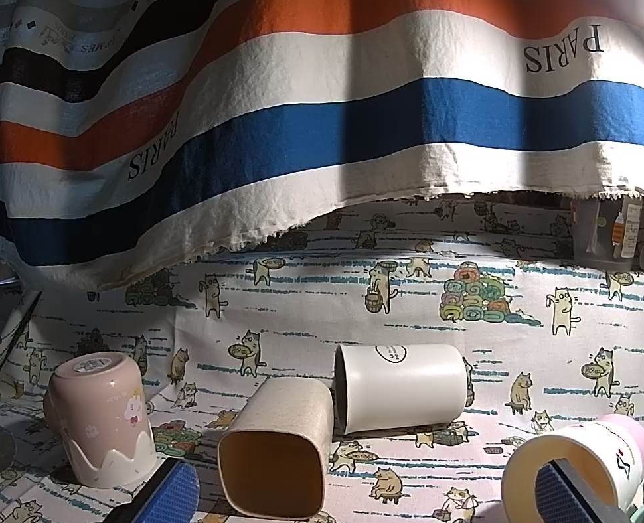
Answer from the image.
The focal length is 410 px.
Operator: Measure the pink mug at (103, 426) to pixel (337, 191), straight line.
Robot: 29.4 cm.
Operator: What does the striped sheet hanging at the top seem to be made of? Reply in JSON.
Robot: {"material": "fabric"}
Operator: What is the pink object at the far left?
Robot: An upside-down cup
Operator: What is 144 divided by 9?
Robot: 144 divided by 9 is 16.
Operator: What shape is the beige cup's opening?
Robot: A rounded square
